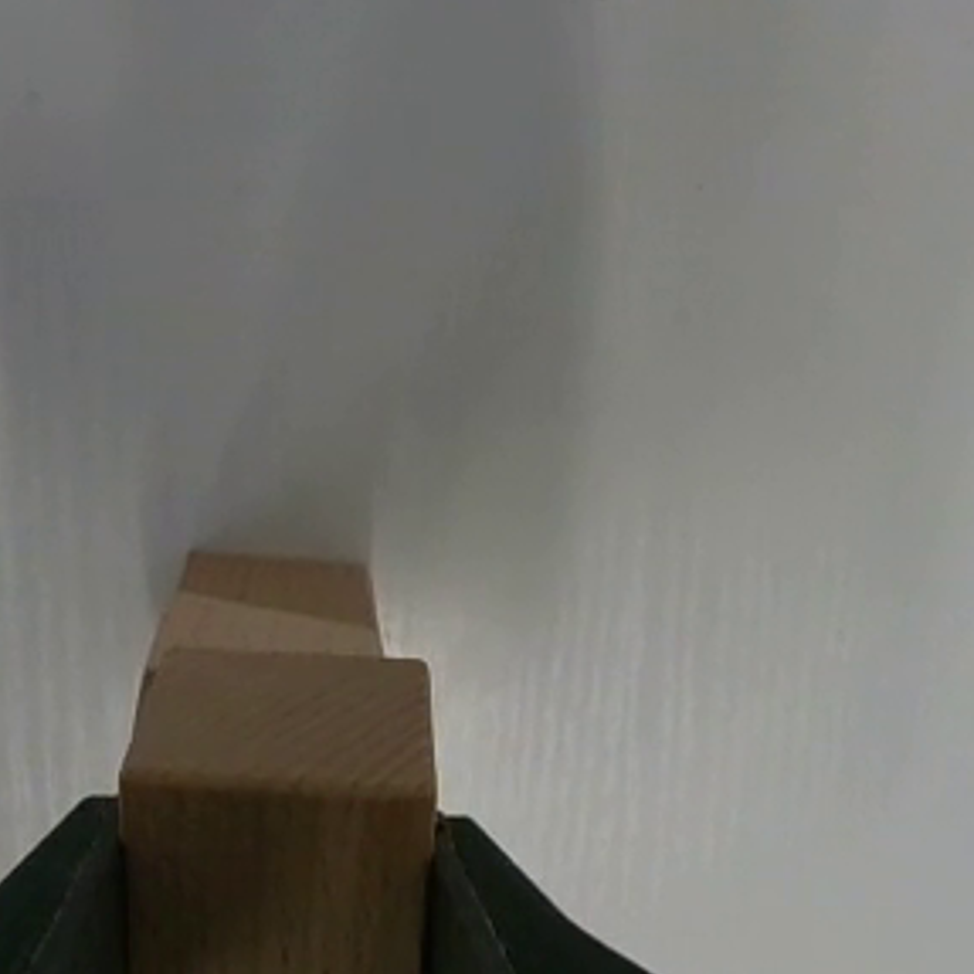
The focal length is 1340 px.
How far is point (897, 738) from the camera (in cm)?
22.0
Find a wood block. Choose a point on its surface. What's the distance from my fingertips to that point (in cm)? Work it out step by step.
Where the fingertips would meet: pixel (267, 845), depth ≈ 14.9 cm
Wood block: pixel (279, 772), depth ≈ 12.6 cm
Ahead = object depth - fingertip depth = 12.6 - 14.9 = -2.3 cm
Right of the fingertips ≈ 0.2 cm
Down from the fingertips ≈ -1.0 cm
Total distance = √(ahead² + right² + down²) = √((-2.3)² + 0.2² + (-1.0)²) = 2.5 cm
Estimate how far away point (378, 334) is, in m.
0.197
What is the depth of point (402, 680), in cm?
14.4
